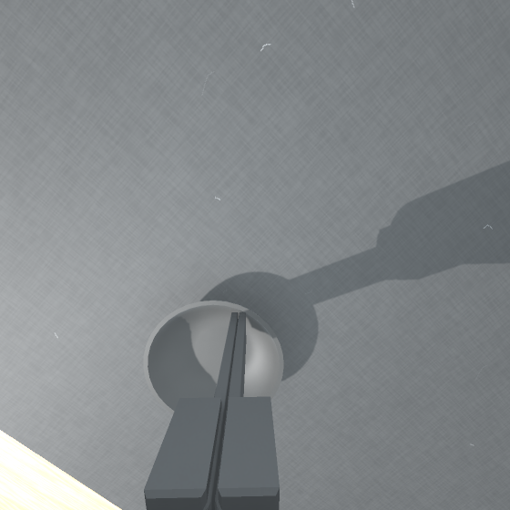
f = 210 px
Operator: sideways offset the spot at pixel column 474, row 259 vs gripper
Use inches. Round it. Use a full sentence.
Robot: I need to move sideways to line up with the spot at pixel column 474, row 259, and the move is 7 inches to the right.
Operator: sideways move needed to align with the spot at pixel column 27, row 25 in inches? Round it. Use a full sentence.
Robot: The side offset from the fingertips to the spot at pixel column 27, row 25 works out to 5 inches to the left.
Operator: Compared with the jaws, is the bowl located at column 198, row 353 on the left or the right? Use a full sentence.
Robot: To reach the bowl located at column 198, row 353, the hand has to go left.
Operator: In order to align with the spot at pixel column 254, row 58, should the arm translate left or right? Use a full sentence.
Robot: With respect to the fingers, the spot at pixel column 254, row 58 is located on the right.
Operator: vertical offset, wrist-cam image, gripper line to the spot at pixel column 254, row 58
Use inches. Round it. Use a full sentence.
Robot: The up/down move of the end effector in its own frame that lines it up with the spot at pixel column 254, row 58 is 7 inches up.
